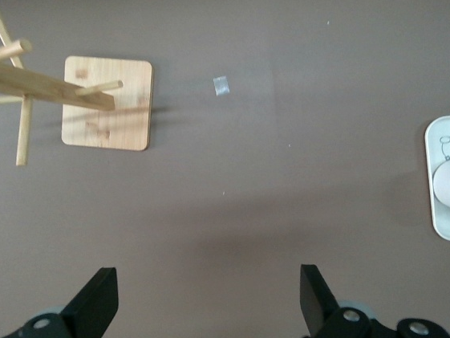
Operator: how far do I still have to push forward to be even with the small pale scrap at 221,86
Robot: 41.0 centimetres.
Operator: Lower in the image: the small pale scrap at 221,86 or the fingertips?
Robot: The fingertips.
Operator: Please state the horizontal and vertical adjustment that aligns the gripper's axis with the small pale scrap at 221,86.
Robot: Left by 0.6 centimetres; up by 15.2 centimetres.
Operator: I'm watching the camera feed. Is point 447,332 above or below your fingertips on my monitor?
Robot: Below.
